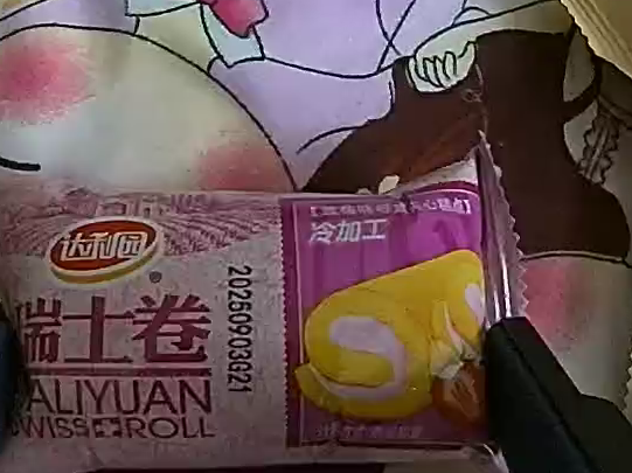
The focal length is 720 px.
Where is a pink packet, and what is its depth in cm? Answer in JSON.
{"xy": [183, 328], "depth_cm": 10.3}
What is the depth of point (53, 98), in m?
0.152
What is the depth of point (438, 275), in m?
0.108
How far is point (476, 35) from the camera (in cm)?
15.9
